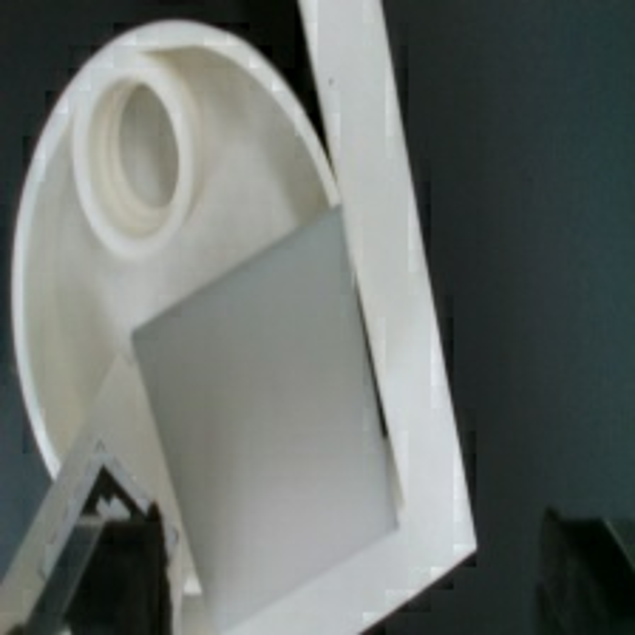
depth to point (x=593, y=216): 0.168 m
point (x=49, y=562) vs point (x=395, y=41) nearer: point (x=49, y=562)
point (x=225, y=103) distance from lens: 0.144 m
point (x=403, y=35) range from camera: 0.153 m
